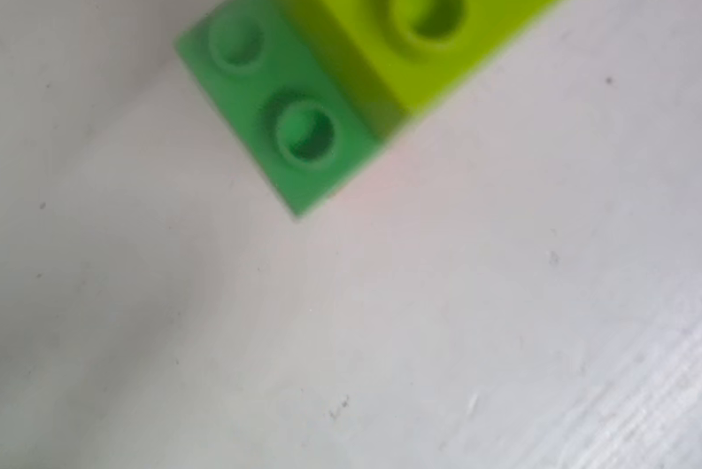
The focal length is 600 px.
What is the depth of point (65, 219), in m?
0.184
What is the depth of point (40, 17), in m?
0.191
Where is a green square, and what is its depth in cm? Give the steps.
Location: (281, 104)
Opposite edges: (216, 9), (340, 182)
Size in the image = √((340 - 216)² + (182 - 9)²) = 213 px
Physical size ≈ 2.9 cm
Depth = focal length · physical size / size in the image = 600 · 2.9 / 213 = 8.2 cm
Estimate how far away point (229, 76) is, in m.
0.086
